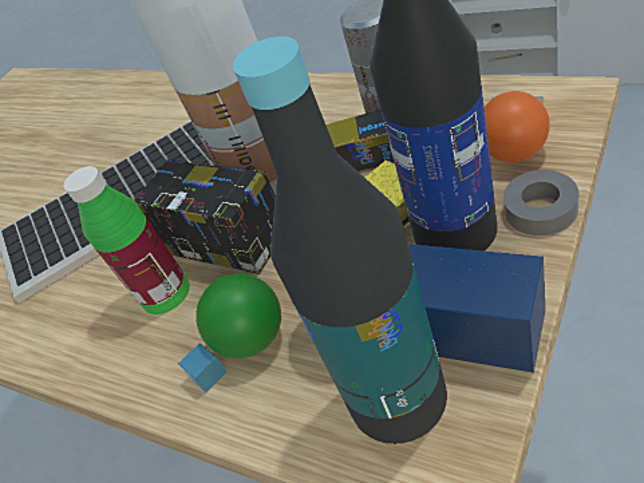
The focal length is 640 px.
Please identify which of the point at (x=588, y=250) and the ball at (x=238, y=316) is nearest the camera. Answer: ball at (x=238, y=316)
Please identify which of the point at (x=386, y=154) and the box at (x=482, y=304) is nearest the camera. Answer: box at (x=482, y=304)
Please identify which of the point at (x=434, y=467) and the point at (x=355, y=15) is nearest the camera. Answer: point at (x=434, y=467)
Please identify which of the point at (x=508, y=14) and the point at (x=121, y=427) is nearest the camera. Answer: point at (x=121, y=427)
